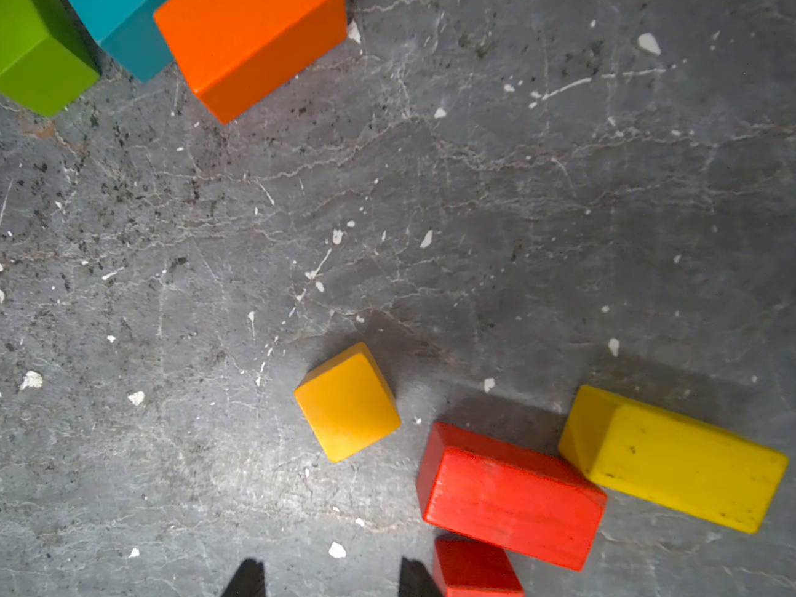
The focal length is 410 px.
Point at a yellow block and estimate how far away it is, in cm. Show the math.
Position in the image: (643, 450)
Edge pixels: (656, 503), (685, 416)
Apparent span = √((685 − 656)² + (503 − 416)²) = 92 px
Actual span ≈ 3.0 cm
Distance from the camera = focal length × actual span / apparent span = 410 × 3.0 / 92 = 13.4 cm
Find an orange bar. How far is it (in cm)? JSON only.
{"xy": [249, 27], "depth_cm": 13.6}
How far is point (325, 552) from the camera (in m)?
0.19
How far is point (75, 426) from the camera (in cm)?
19.3
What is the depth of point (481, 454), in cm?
15.1
